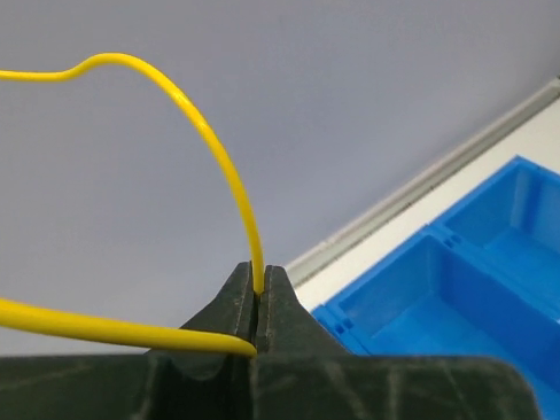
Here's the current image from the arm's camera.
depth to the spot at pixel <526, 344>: 45.8 cm
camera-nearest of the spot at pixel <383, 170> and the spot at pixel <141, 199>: the spot at pixel <141, 199>
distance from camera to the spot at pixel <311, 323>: 9.3 cm
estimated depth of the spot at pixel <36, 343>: 49.6 cm
